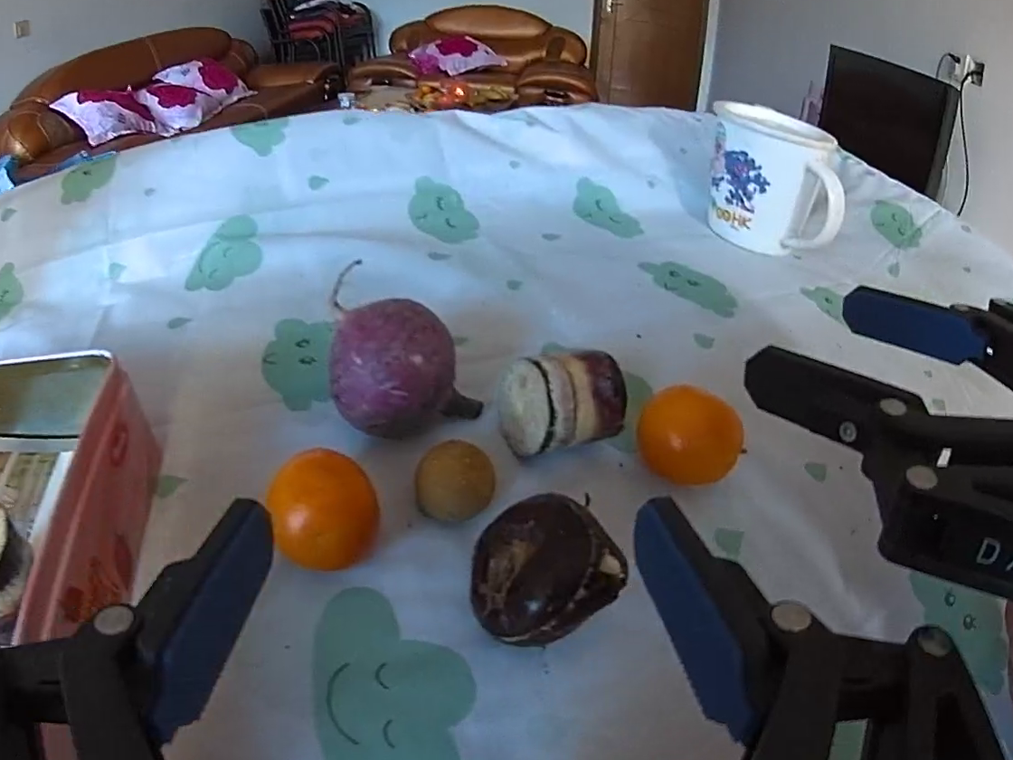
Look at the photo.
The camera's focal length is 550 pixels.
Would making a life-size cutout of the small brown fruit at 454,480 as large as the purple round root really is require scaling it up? yes
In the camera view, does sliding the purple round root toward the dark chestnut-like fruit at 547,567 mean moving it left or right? right
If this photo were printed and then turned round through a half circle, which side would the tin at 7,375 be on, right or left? right
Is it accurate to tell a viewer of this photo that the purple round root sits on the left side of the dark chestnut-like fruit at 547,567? yes
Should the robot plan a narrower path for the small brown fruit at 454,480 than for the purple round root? yes
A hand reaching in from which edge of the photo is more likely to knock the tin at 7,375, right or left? left
